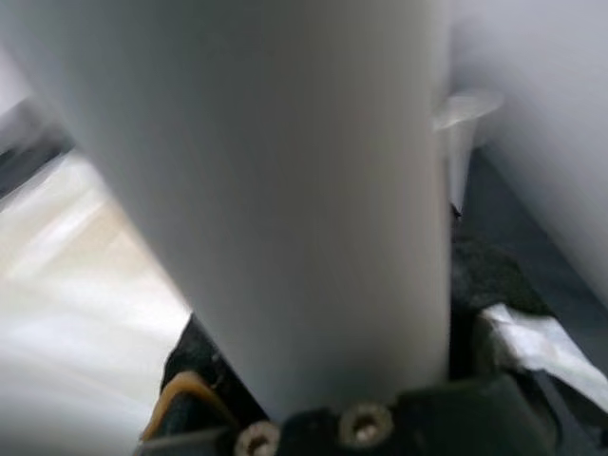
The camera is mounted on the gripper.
Operator: distance camera the leg located at [285, 189]
Use millimeters.
Robot: roughly 51 mm
Operator: Tell me how far it is between the leg located at [285, 189] and pixel [498, 415]. Use millimeters.
Robot: roughly 43 mm
Operator: Find the depth of pixel [349, 88]. Use millimeters.
Robot: roughly 48 mm
